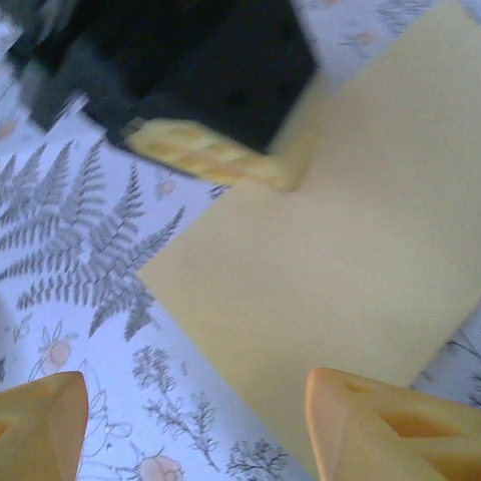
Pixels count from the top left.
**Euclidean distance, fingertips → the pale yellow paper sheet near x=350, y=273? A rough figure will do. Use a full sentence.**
The Euclidean distance from the gripper fingertips to the pale yellow paper sheet near x=350, y=273 is 9 cm.

